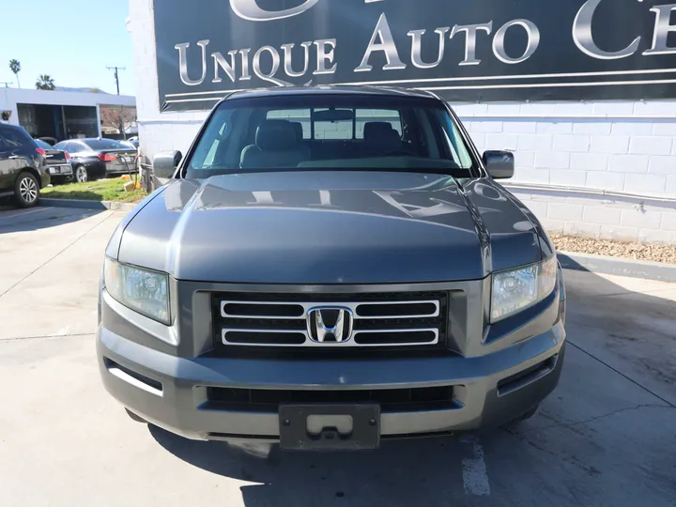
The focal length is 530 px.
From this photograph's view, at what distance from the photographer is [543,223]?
6.77m

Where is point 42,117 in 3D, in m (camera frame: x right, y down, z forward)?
(-28.65, -13.16, 51.16)

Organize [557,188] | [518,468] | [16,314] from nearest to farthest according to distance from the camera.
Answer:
[518,468], [16,314], [557,188]

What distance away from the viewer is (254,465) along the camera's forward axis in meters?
2.44

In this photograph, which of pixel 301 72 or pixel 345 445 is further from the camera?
pixel 301 72

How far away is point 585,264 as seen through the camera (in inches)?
228

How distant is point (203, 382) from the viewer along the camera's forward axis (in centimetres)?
184

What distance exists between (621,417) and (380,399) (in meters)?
1.73

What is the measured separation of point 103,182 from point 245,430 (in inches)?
522

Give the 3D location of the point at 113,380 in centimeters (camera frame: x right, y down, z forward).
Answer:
(-89, 50, 208)

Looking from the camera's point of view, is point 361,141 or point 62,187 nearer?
point 361,141

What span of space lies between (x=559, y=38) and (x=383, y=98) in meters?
3.92

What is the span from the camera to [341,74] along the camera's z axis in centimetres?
783

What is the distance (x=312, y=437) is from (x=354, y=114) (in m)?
2.36

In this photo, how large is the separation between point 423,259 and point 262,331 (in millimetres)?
629

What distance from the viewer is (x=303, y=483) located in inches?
91.5

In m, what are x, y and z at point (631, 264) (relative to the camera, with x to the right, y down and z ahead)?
(3.10, 0.11, 5.58)

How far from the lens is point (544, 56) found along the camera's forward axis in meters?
6.42

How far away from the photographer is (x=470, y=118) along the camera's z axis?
23.2ft

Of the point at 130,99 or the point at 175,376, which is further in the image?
the point at 130,99

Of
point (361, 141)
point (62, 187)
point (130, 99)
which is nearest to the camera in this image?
point (361, 141)

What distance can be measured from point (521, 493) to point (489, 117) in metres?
5.60

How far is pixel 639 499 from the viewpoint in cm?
224
